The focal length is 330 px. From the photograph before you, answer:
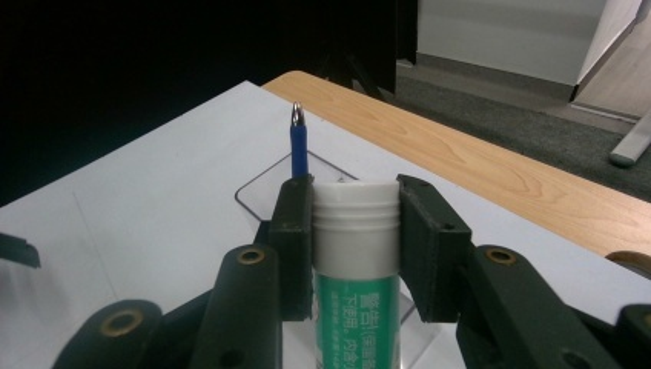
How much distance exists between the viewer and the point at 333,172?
0.217 meters

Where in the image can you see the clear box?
[264,192]

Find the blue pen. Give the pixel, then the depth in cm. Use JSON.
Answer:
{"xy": [298, 146], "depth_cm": 22.4}

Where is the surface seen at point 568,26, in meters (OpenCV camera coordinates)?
(0.909, -0.587, 1.228)

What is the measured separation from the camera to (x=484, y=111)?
1.416 m

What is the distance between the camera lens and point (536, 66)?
1383 mm

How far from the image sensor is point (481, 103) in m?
1.453

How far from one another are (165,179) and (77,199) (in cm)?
10.8

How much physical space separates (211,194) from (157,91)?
61.2 cm

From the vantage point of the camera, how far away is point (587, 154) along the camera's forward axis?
115.6 cm

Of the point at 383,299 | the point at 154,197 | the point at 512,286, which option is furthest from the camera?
the point at 154,197

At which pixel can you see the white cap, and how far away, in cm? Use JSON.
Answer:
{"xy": [356, 223], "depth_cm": 9.0}

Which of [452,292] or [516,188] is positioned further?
[516,188]

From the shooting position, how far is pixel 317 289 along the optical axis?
0.096 m

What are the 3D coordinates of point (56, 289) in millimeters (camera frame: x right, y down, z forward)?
(-249, 97, 308)

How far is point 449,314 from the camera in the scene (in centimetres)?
7.8

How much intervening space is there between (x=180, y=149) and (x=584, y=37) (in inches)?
57.96

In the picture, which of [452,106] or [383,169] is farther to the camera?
[452,106]

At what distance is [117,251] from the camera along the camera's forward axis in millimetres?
331

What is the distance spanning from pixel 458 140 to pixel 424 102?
47.97 inches
